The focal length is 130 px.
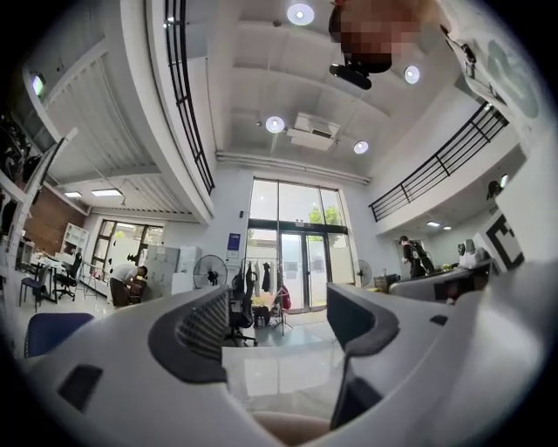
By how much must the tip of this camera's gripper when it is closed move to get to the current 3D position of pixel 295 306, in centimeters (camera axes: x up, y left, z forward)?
(-227.5, -40.9, 319.7)

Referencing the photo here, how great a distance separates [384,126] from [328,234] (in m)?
4.830

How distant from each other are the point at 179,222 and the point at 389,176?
766.8 centimetres

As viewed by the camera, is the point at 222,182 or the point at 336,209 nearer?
the point at 222,182

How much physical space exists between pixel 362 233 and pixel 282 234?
9.954ft

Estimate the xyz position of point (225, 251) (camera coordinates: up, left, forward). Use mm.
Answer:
(-737, 1403, 3211)

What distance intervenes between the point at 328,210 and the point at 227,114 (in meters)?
4.852

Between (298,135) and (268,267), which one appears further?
(298,135)

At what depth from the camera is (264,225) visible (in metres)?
3.977

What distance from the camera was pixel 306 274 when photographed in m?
3.753

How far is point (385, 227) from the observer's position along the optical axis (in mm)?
4352

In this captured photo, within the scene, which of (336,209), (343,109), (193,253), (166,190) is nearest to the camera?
(166,190)

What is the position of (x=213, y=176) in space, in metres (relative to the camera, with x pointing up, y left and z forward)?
(1.521, 2.190, 3.934)

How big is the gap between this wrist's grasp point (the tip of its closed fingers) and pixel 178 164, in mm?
2369

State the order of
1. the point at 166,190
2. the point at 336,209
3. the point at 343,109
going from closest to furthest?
the point at 166,190
the point at 343,109
the point at 336,209

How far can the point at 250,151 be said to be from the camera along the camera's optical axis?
4.602m

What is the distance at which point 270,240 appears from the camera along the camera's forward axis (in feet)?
12.712

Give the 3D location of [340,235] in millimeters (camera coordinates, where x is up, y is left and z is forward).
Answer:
(-441, -2197, 4559)

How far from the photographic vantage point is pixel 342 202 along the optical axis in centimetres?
506.0

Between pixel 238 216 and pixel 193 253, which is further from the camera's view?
pixel 238 216

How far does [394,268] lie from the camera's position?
4222mm

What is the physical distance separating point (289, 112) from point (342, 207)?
4011 millimetres

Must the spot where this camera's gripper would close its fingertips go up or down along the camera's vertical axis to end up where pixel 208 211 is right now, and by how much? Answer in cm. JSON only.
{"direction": "up", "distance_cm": 35.6}

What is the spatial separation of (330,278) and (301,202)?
8.986 ft

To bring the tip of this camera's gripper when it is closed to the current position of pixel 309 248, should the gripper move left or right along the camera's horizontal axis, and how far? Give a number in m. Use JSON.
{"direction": "right", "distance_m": 0.945}

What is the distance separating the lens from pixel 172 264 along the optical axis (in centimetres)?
244.0

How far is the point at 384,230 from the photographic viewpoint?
441.5cm
